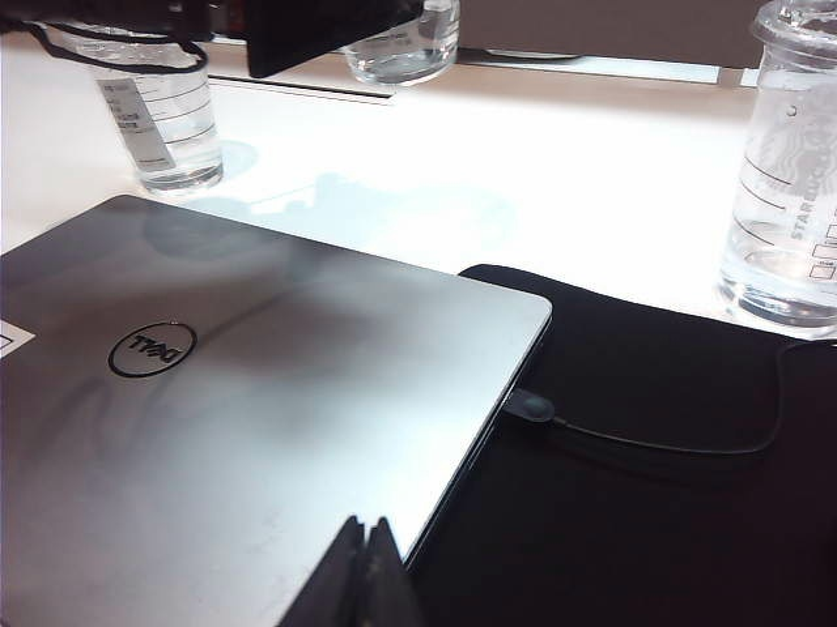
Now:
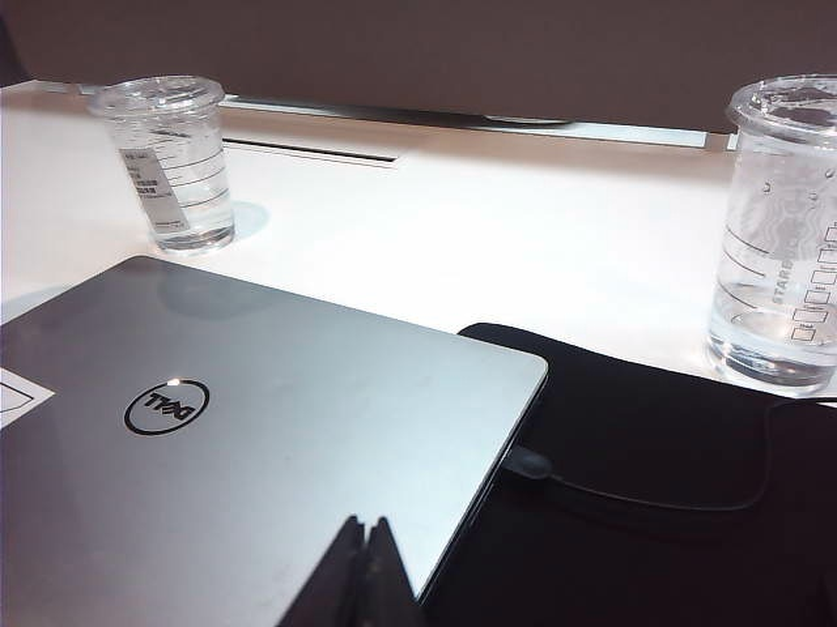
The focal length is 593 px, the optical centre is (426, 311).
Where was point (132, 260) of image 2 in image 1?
[116, 199]
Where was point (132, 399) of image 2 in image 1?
[116, 341]
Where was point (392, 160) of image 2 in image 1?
[389, 96]
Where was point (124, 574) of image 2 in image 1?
[108, 519]
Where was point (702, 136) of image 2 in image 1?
[715, 72]
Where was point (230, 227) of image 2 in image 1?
[218, 166]
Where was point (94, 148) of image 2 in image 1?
[77, 86]
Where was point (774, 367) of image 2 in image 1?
[788, 308]
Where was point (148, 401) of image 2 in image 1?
[133, 343]
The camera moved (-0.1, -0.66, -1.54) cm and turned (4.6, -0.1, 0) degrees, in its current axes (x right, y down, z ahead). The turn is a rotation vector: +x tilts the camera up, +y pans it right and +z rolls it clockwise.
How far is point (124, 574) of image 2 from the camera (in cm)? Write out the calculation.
Same point in image 1: (108, 519)
Lens distortion: small
Corrected for the turn = (108, 519) rotated by (-4.6, 0.1, 0) degrees = (99, 574)
Disparity in x = 99 - 124 = -25 px
Pixels from centre = 99 - 426 = -327 px
Depth = (focal length * move right - pixels from centre * move ahead) / disparity = (593 * (-0.1) - (-327) * (-1.54)) / (-25) = (-59.3 - 503.58) / (-25) = -562.88 / (-25) = 22.5 cm
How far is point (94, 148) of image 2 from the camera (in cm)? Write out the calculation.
Same point in image 1: (77, 86)
Lens distortion: small
Corrected for the turn = (77, 86) rotated by (-4.6, 0.1, 0) degrees = (88, 139)
Disparity in y = 139 - 148 = -9 px, too small to triangulate
Depth: about 74.0 cm
